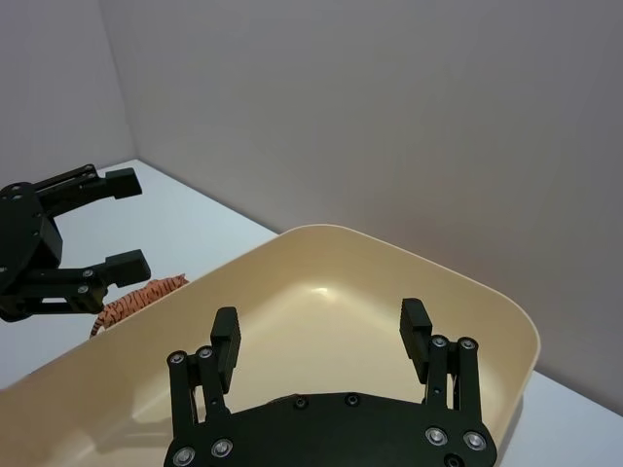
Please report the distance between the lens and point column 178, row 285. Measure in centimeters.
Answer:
Point column 178, row 285 sits about 38.9 cm away.
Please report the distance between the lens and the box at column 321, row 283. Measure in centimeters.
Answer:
The box at column 321, row 283 sits about 43.0 cm away.
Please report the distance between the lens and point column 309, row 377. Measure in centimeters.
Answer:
Point column 309, row 377 sits about 34.1 cm away.
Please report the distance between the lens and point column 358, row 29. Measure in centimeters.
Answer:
Point column 358, row 29 sits about 33.9 cm away.
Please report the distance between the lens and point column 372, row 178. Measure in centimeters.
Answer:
Point column 372, row 178 sits about 39.6 cm away.
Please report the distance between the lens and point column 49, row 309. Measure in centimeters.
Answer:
Point column 49, row 309 sits about 21.2 cm away.
